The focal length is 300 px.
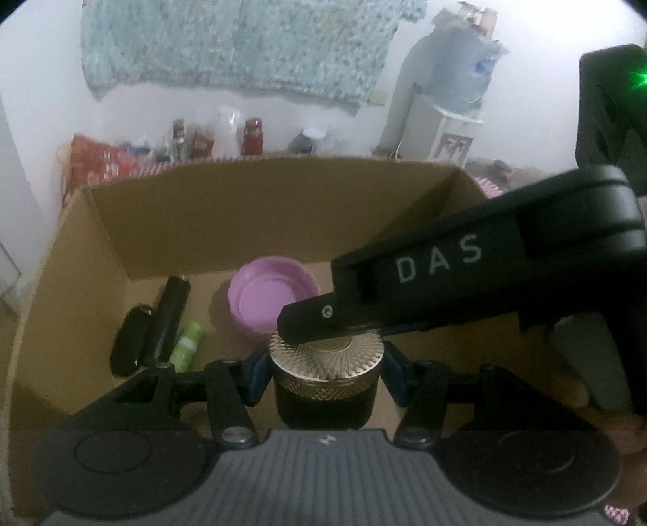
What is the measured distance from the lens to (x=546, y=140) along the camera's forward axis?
1530 millimetres

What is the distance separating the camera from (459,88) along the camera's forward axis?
1005 mm

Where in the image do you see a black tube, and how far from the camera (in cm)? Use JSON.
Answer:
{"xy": [169, 314], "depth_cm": 21.1}

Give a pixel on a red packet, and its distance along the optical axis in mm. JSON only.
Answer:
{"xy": [102, 161], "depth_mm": 644}

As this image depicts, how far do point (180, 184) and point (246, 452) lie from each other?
180 millimetres

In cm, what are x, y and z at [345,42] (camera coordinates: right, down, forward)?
(6.9, -93.9, 93.8)

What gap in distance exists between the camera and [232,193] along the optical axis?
0.652ft

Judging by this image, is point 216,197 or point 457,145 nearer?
point 216,197

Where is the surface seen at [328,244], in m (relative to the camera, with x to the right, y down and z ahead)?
(0.001, -0.028, 0.266)

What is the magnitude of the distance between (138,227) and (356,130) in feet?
4.340

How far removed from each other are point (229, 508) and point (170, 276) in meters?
0.237

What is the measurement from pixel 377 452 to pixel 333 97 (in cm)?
134.6

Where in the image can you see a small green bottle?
[186, 346]

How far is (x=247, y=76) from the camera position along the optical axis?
37.97 inches

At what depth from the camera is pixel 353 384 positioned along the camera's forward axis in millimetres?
115

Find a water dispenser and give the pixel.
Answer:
(452, 101)

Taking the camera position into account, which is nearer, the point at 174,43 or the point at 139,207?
the point at 139,207

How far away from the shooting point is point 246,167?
0.611 feet

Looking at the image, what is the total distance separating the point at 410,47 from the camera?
100.3cm

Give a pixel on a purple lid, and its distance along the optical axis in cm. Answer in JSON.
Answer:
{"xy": [272, 302], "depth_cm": 23.6}

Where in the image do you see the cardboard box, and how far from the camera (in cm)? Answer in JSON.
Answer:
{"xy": [250, 210], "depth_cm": 21.5}

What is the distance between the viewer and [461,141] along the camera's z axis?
1.203 meters
